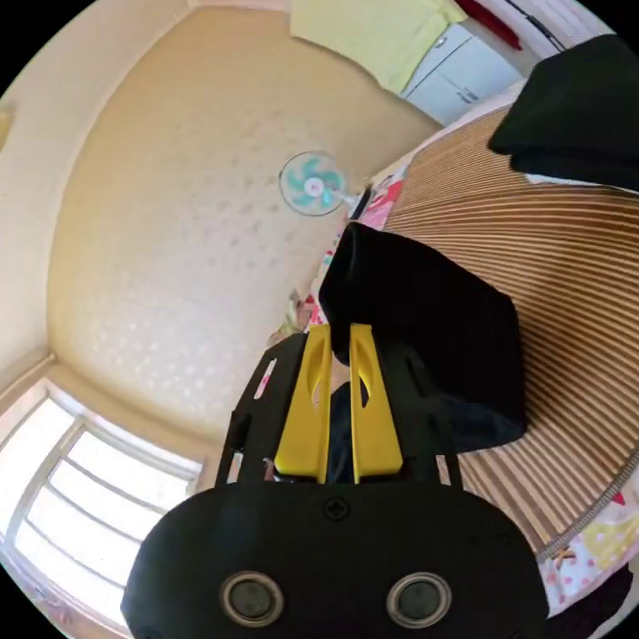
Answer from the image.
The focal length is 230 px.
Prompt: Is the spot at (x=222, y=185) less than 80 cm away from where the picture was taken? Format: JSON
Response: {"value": false}

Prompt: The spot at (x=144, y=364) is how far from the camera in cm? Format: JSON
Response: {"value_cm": 185}

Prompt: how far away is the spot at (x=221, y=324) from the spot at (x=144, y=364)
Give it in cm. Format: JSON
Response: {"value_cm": 98}

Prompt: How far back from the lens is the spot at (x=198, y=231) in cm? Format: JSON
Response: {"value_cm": 158}

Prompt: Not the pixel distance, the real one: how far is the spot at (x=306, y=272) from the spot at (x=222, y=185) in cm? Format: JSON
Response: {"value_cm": 94}

